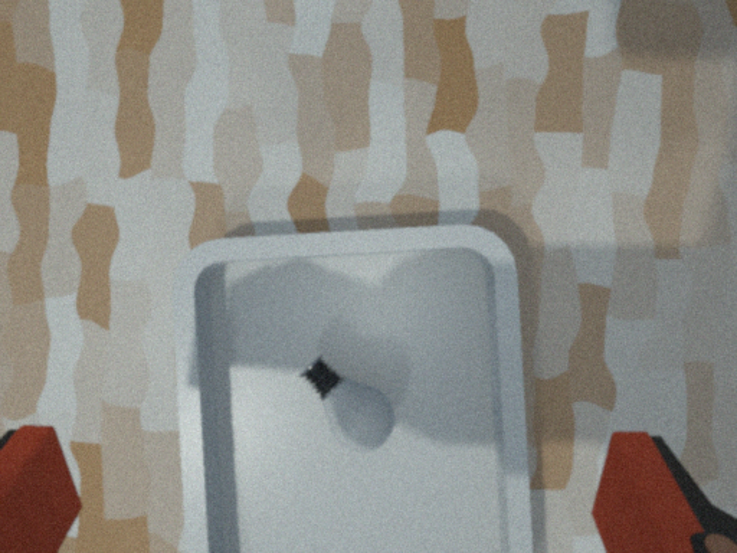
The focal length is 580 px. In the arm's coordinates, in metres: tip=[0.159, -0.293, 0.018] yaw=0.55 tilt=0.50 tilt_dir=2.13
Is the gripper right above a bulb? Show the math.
Bulb: at (351, 408)
Going straight down, the gripper lands at: (353, 392)
Gap right in the picture ≈ 0.000 m
Gap up in the picture ≈ -0.004 m
Picture right, in the arm's axes = (cos(yaw), sin(yaw)) = (cos(0.55), sin(0.55)) = (0.853, 0.523)
Picture up, in the arm's axes = (-sin(yaw), cos(yaw)) = (-0.523, 0.853)
Move = gap right × picture right + gap up × picture up = 0.000 × (0.853, 0.523) + (-0.004) × (-0.523, 0.853) = (0.002, -0.003) m
Goal = tip + move = (0.159, -0.293) + (0.002, -0.003) = (0.161, -0.296) m
Distance to move = √(0.002² + (-0.003)²) = 0.004 m
Lined up (within 0.02 m)? 0.004 < 0.02, so yes
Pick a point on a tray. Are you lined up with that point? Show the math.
Tray: at (373, 336)
Going straight down, the gripper lands at: (353, 392)
Gap right in the picture ≈ 0.007 m
Gap up in the picture ≈ 0.018 m
Picture right, in the arm's axes = (cos(yaw), sin(yaw)) = (cos(0.55), sin(0.55)) = (0.853, 0.523)
Picture up, in the arm's axes = (-sin(yaw), cos(yaw)) = (-0.523, 0.853)
Move = gap right × picture right + gap up × picture up = 0.007 × (0.853, 0.523) + 0.018 × (-0.523, 0.853) = (-0.003, 0.019) m
Goal = tip + move = (0.159, -0.293) + (-0.003, 0.019) = (0.156, -0.274) m
Distance to move = √((-0.003)² + 0.019²) = 0.019 m
Lined up (within 0.02 m)? 0.019 < 0.02, so yes
